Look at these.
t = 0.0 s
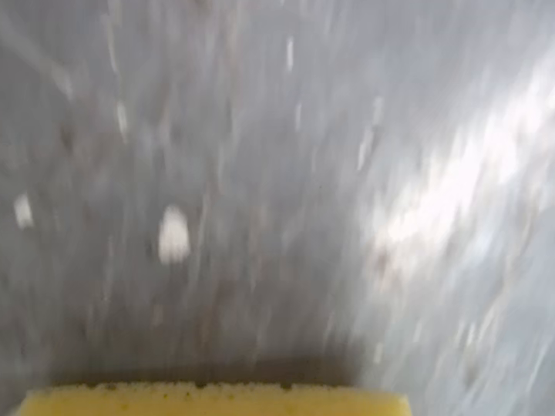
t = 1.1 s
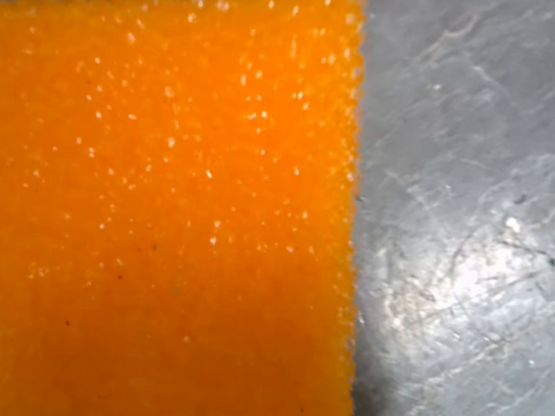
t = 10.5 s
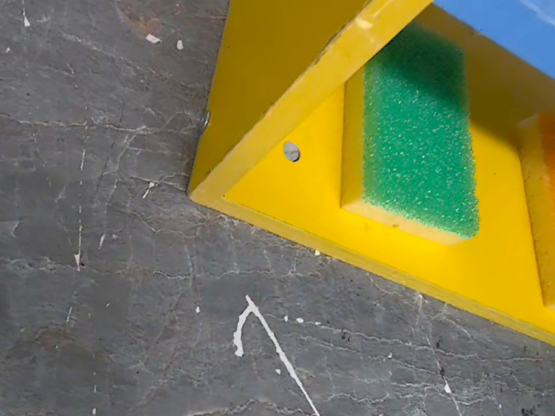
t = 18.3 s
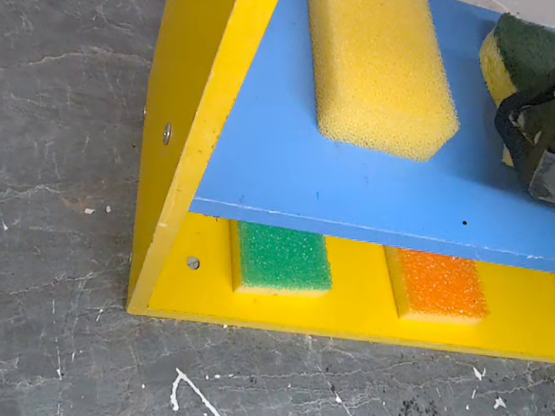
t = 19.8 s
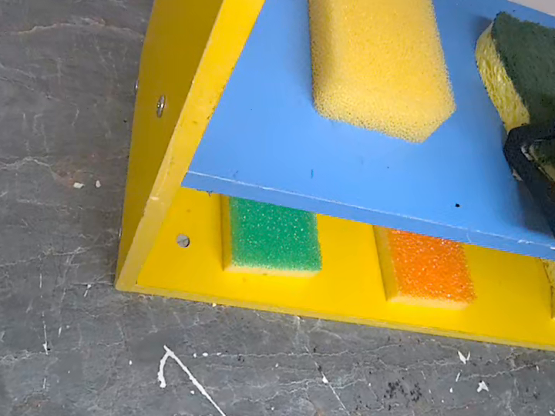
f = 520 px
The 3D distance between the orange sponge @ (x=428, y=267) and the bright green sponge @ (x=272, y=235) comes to 13 centimetres.
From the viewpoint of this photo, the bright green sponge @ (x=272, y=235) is 37 centimetres away.
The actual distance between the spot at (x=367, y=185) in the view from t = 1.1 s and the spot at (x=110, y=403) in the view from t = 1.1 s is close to 7 centimetres.
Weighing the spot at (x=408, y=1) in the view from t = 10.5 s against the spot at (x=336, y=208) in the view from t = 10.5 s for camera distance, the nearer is the spot at (x=408, y=1) in the view from t = 10.5 s.
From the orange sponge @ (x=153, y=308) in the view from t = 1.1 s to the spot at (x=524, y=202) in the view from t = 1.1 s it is 8 centimetres.
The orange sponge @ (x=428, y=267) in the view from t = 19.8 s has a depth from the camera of 42 centimetres.
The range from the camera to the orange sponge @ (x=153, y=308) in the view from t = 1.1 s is 10 centimetres.
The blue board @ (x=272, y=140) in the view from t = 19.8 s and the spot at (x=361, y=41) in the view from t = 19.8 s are 7 centimetres apart.
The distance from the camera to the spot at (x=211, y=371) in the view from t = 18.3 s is 35 centimetres.
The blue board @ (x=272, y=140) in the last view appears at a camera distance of 26 centimetres.
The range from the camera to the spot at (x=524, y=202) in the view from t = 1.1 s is 11 centimetres.
